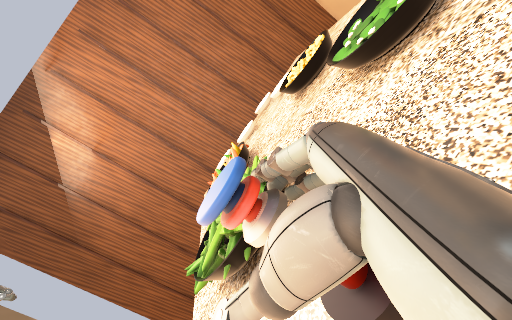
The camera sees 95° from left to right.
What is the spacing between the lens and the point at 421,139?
1.103 ft

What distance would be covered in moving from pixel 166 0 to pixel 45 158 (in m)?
1.926

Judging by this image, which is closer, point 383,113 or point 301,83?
point 383,113

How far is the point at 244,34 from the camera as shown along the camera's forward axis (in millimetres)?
2489

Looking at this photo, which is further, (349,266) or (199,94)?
(199,94)

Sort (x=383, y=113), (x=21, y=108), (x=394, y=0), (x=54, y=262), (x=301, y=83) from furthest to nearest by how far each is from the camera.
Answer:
(x=54, y=262)
(x=21, y=108)
(x=301, y=83)
(x=394, y=0)
(x=383, y=113)

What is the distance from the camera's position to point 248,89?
2.560m

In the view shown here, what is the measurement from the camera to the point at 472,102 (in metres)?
0.300

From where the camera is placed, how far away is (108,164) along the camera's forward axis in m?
2.379

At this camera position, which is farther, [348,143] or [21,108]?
[21,108]

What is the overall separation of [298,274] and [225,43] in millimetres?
2707

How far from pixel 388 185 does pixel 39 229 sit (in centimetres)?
320.2

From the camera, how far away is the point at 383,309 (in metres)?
0.198

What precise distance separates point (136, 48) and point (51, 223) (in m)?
1.922

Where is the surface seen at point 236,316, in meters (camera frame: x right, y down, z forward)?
(-0.010, 0.080, 0.121)

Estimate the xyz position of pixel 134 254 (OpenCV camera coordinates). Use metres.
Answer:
(-1.299, 1.010, 2.524)

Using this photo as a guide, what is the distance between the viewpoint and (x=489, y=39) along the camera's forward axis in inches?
13.20

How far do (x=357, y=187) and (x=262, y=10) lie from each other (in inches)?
113.80

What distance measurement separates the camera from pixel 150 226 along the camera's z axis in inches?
99.36

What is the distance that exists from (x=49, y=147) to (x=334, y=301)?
114.12 inches

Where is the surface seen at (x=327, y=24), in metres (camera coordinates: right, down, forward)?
(0.801, -1.518, 2.646)

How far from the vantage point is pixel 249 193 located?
0.631 feet

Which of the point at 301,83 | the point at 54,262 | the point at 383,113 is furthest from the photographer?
the point at 54,262
